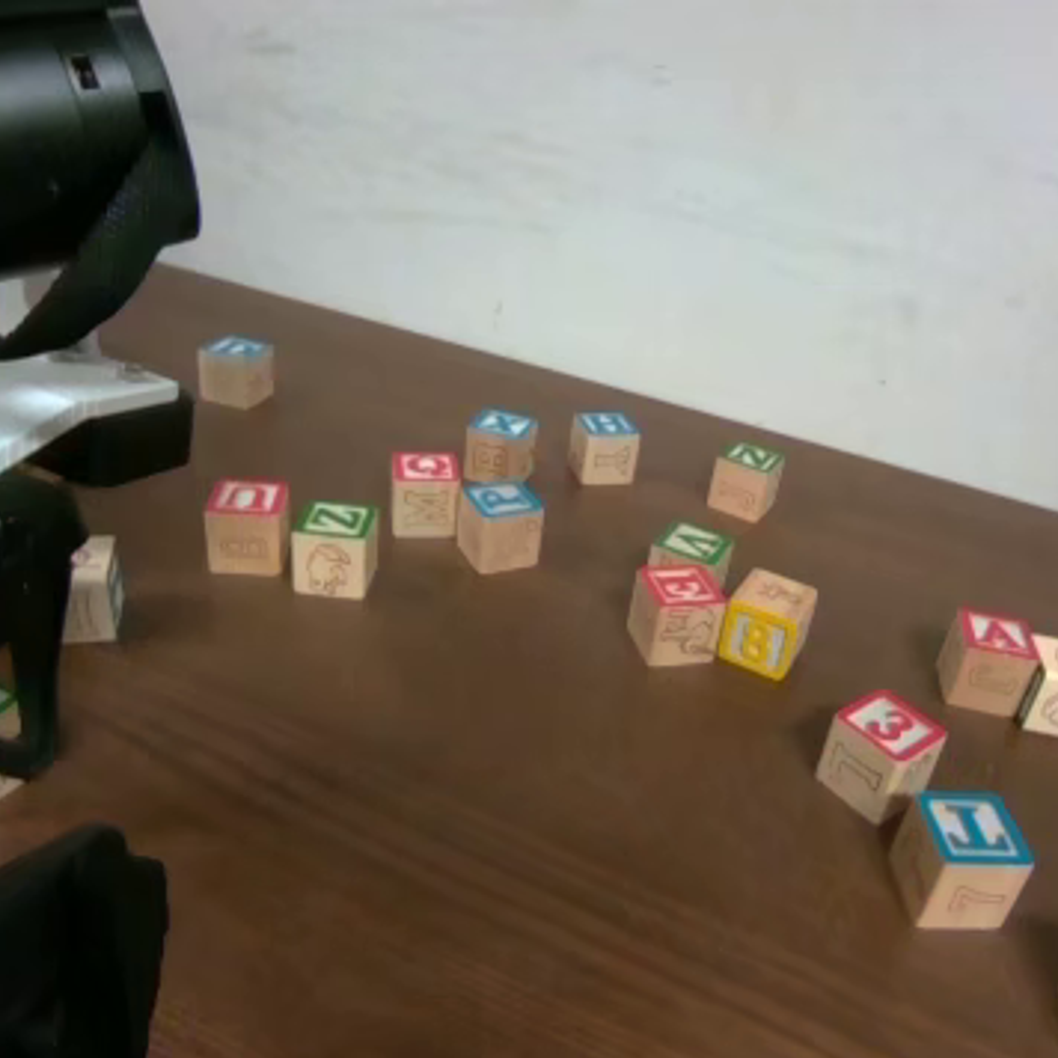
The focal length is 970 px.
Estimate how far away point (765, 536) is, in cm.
51.6
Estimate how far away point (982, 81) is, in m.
0.516
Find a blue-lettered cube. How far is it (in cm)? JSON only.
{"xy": [500, 518], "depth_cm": 43.4}
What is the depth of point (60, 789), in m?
0.306
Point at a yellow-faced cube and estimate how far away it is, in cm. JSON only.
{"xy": [774, 607], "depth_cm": 40.0}
